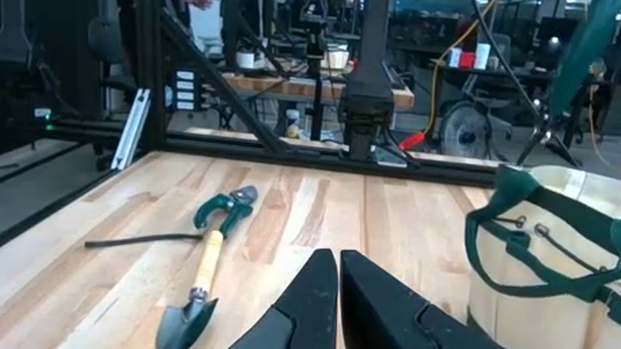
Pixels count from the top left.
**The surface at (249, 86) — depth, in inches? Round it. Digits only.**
69

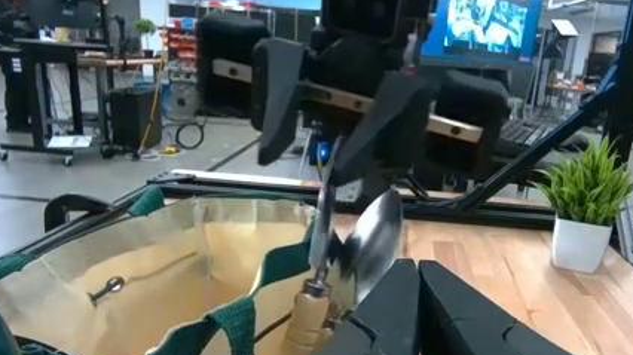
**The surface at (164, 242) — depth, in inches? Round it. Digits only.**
11

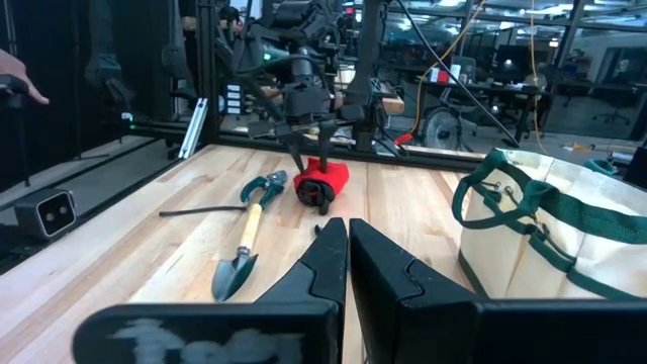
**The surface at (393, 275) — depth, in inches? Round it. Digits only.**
3

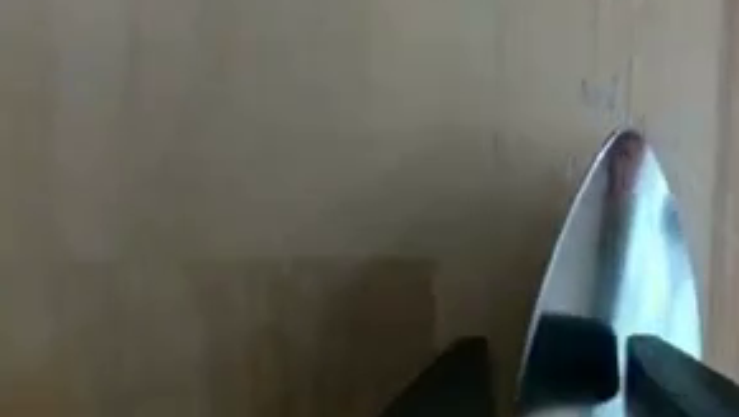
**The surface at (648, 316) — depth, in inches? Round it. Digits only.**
4

